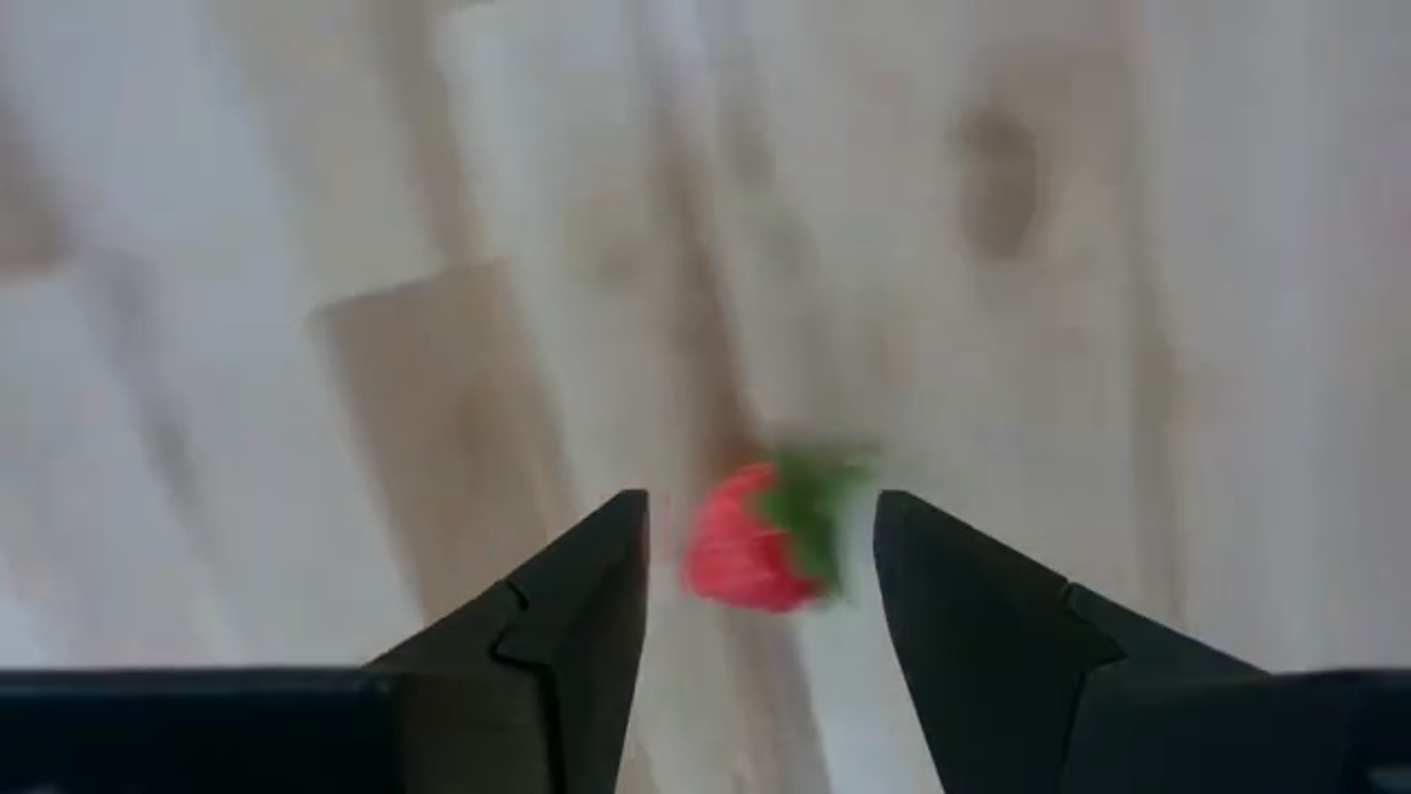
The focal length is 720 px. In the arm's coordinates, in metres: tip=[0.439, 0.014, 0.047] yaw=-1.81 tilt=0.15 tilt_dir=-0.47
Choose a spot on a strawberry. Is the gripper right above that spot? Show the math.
Strawberry: at (761, 550)
Spot straight below the gripper: (747, 439)
Offset right in the picture ≈ 0.002 m
Offset up in the picture ≈ -0.021 m
Picture right, in the arm's axes = (cos(yaw), sin(yaw)) = (cos(-1.81), sin(-1.81)) = (-0.237, -0.972)
Picture up, in the arm's axes = (-sin(yaw), cos(yaw)) = (0.972, -0.237)
Move = offset right · picture right + offset up · picture up = 0.002 · (-0.237, -0.972) + (-0.021) · (0.972, -0.237) = (-0.021, 0.003) m
Target = tip + move = (0.439, 0.014) + (-0.021, 0.003) = (0.418, 0.017) m
Distance to move = √((-0.021)² + 0.003²) = 0.021 m
Lined up (within 0.02 m)? 0.021 ≥ 0.02, so no
